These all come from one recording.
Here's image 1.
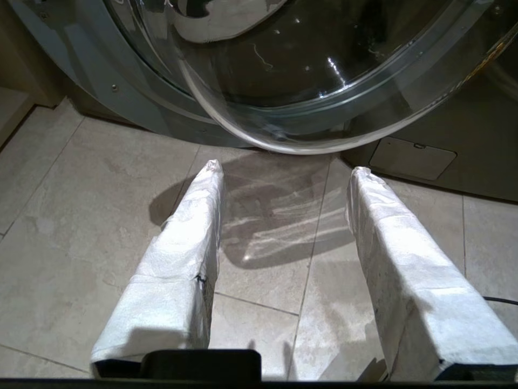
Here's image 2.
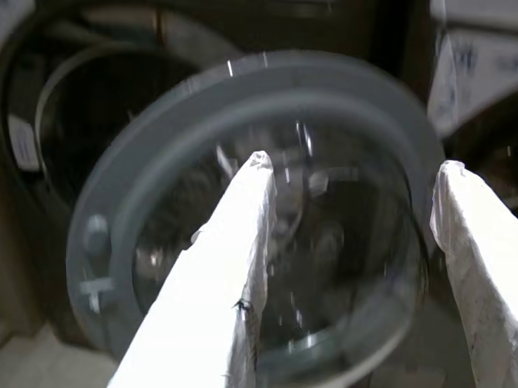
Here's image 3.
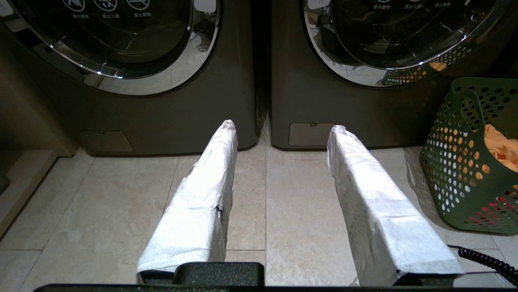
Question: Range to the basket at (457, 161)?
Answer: approximately 70.8 centimetres

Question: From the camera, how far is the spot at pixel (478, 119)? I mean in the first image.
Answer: approximately 65.6 centimetres

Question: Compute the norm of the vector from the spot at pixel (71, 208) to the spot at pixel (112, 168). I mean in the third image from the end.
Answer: approximately 13.2 centimetres

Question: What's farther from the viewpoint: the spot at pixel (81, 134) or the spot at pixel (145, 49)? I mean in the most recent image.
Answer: the spot at pixel (81, 134)

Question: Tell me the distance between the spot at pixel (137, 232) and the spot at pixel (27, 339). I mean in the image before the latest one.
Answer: approximately 89.6 centimetres

